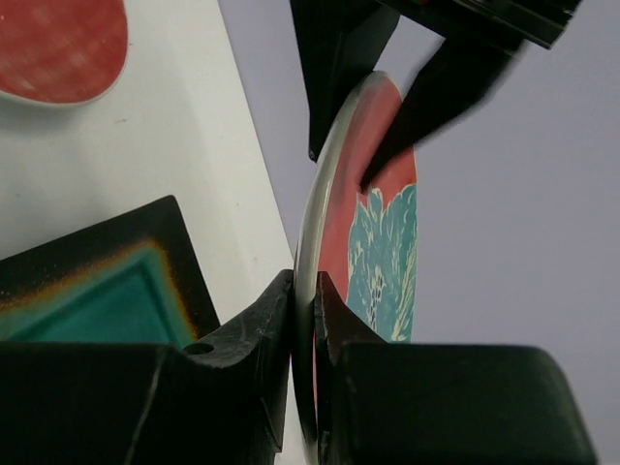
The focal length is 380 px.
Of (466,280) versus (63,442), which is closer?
(63,442)

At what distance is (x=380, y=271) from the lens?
24.1 cm

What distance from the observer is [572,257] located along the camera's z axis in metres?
0.591

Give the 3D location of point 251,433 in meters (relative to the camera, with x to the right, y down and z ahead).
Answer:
(-0.011, 0.034, 0.063)

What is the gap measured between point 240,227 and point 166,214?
201 mm

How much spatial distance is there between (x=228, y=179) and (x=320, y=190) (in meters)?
0.408

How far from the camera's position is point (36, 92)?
22.9 cm

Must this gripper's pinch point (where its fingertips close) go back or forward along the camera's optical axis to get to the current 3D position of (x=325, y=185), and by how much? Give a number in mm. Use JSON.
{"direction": "back", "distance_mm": 37}

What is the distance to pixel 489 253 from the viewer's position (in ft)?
2.029

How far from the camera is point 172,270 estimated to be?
311 millimetres

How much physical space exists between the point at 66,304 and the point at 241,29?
51.2cm

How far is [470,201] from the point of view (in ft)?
1.968

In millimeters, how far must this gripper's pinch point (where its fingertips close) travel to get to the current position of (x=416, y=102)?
76

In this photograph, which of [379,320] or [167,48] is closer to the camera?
[379,320]

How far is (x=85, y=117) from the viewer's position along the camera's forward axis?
29.0 cm

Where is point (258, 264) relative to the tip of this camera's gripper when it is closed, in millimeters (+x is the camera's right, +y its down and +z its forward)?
(-79, 30, 388)

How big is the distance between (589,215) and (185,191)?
0.571 metres

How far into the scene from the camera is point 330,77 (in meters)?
0.140

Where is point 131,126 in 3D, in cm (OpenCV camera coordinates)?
(-16.7, -9.2, 33.7)

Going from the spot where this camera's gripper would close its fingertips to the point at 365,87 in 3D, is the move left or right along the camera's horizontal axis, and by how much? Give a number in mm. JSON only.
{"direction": "right", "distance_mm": 26}

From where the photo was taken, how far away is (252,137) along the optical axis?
60.4cm

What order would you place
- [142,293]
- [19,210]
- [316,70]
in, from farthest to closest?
[142,293] > [19,210] > [316,70]

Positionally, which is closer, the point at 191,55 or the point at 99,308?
the point at 99,308

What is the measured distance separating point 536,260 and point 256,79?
53.5 cm

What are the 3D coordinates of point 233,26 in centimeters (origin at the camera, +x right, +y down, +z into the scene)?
(-13.2, -31.7, 58.9)

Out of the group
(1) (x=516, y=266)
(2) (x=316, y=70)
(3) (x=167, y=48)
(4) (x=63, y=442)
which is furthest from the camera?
(1) (x=516, y=266)

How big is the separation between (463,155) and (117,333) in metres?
0.518
